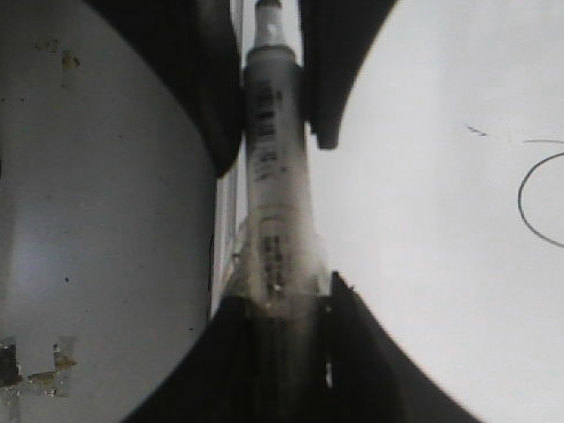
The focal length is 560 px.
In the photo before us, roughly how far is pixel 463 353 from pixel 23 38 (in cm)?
93.2

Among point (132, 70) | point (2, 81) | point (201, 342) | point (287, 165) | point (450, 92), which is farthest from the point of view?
point (132, 70)

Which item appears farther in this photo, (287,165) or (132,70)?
(132,70)

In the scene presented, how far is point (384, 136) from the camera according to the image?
1.104 feet

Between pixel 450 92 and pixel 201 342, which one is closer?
pixel 201 342

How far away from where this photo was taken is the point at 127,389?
3.268 ft

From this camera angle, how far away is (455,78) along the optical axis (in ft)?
1.035

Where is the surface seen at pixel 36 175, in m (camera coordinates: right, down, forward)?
(-0.417, -0.062, 0.959)

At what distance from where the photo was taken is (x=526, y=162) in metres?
0.291

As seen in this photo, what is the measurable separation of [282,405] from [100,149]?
0.985 m

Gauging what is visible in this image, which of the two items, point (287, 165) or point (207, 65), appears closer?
point (207, 65)

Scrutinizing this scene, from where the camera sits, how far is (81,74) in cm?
99.6

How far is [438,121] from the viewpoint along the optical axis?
0.319 meters

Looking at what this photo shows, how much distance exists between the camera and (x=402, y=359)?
0.086 metres

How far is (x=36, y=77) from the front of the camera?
96.7cm

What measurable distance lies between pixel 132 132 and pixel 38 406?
48.4cm

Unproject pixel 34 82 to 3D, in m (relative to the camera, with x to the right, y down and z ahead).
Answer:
(-0.425, -0.222, 0.967)

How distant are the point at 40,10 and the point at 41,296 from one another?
49.2 cm

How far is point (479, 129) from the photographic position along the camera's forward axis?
0.305m

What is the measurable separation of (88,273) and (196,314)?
0.206m

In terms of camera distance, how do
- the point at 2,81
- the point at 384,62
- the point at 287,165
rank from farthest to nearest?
the point at 2,81
the point at 384,62
the point at 287,165

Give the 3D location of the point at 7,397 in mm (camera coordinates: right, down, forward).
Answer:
(-438, 296, 924)

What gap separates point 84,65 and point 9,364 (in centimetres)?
51.6
